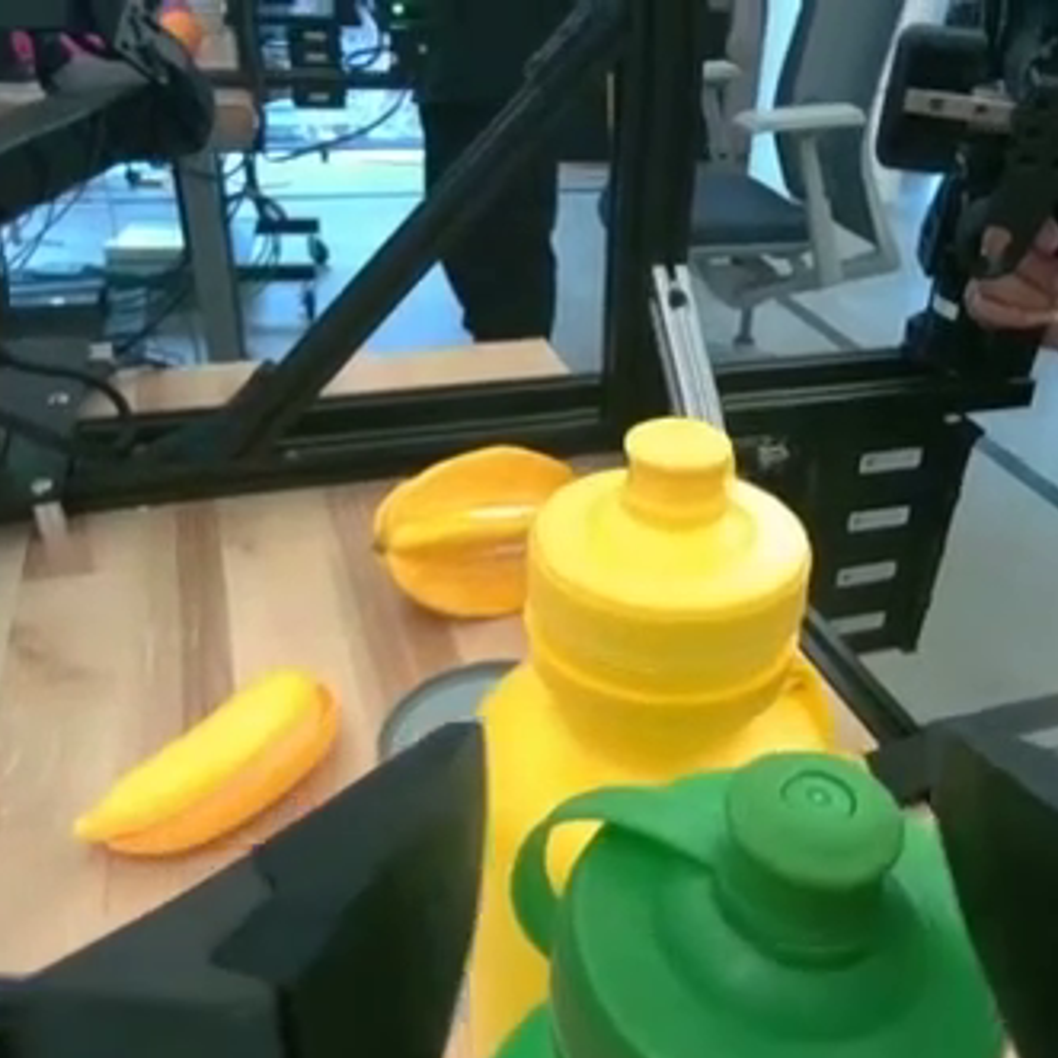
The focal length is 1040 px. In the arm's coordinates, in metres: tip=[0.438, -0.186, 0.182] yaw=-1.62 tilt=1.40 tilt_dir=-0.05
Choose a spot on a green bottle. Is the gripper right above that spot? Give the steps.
Green bottle: pixel (759, 931)
Going straight down, the gripper lands at: (720, 816)
Offset right in the picture ~ 0.003 m
Offset up in the picture ~ -0.014 m
Picture right, in the arm's axes = (cos(yaw), sin(yaw)) = (cos(-1.62), sin(-1.62)) = (-0.049, -0.999)
Picture up, in the arm's axes = (-sin(yaw), cos(yaw)) = (0.999, -0.049)
Move = offset right * picture right + offset up * picture up = 0.003 * (-0.049, -0.999) + (-0.014) * (0.999, -0.049) = (-0.014, -0.002) m
New position = tip + move = (0.438, -0.186) + (-0.014, -0.002) = (0.424, -0.188) m
Length of the move = sqrt((-0.014)**2 + (-0.002)**2) = 0.014 m
Lined up (within 0.02 m)? 0.014 < 0.02, so yes
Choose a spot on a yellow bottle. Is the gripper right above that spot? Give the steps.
Yellow bottle: pixel (656, 644)
Going straight down, the gripper lands at: (720, 816)
Offset right in the picture ~ -0.006 m
Offset up in the picture ~ 0.051 m
Picture right, in the arm's axes = (cos(yaw), sin(yaw)) = (cos(-1.62), sin(-1.62)) = (-0.049, -0.999)
Picture up, in the arm's axes = (-sin(yaw), cos(yaw)) = (0.999, -0.049)
Move = offset right * picture right + offset up * picture up = -0.006 * (-0.049, -0.999) + 0.051 * (0.999, -0.049) = (0.051, 0.003) m
New position = tip + move = (0.438, -0.186) + (0.051, 0.003) = (0.489, -0.183) m
Length of the move = sqrt(0.051**2 + 0.003**2) = 0.051 m
Lined up (within 0.02 m)? 0.051 >= 0.02, so no
